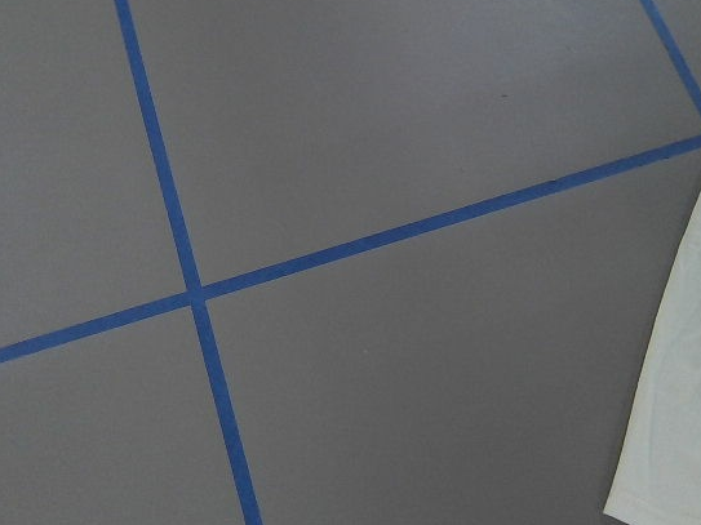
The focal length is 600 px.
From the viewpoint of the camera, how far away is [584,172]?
43.5 cm

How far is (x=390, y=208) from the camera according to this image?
42.9 centimetres

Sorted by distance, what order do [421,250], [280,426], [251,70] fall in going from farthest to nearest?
1. [251,70]
2. [421,250]
3. [280,426]

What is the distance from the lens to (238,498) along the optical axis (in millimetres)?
376

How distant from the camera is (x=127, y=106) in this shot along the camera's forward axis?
17.84 inches

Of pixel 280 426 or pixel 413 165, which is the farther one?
pixel 413 165

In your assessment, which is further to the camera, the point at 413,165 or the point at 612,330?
the point at 413,165

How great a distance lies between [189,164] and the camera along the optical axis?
1.443ft

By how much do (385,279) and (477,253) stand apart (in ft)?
0.221

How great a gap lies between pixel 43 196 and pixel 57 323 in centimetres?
9.4

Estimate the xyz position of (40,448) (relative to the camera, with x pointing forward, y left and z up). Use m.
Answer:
(0.386, 0.196, -0.118)

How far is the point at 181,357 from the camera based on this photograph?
40.1 centimetres

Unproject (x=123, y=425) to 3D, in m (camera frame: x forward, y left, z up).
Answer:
(0.389, 0.145, -0.104)

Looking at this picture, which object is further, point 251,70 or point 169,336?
point 251,70

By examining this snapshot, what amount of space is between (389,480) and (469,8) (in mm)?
361

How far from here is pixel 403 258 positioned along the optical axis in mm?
418

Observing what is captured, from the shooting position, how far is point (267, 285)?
414 mm

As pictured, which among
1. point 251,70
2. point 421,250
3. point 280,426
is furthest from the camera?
point 251,70

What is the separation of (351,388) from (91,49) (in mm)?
326

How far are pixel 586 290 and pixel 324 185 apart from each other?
0.199 m

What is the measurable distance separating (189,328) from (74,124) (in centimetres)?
18.0

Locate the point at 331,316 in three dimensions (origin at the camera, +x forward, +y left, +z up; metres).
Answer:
(0.408, 0.013, -0.037)

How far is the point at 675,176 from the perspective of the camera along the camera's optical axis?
43.4 centimetres
